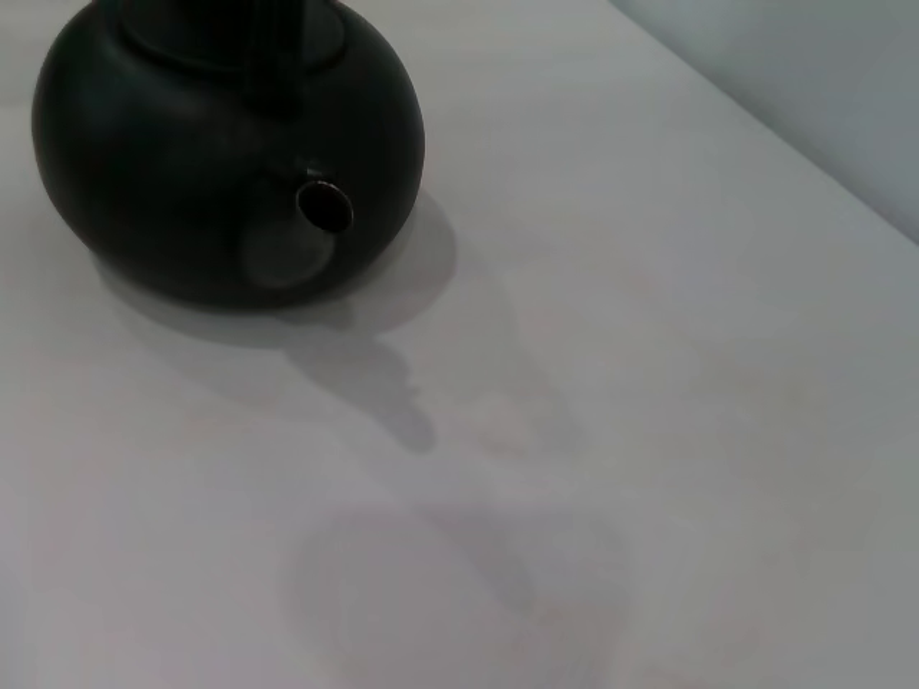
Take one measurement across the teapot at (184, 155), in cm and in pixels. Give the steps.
Physical size ≈ 12.3 cm
Edge pixels: (36, 155), (424, 155)
Size in pixels = 424 - 36 = 388 px
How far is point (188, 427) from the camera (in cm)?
27.0
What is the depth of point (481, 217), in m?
0.369
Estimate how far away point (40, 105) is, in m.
0.271
